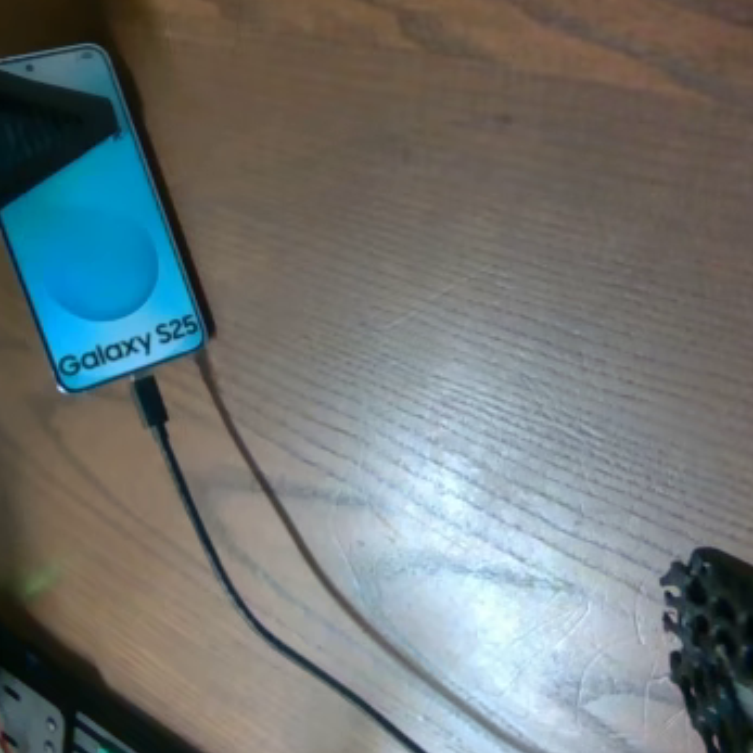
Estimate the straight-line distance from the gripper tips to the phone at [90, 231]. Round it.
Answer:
Looks like 0.25 m.
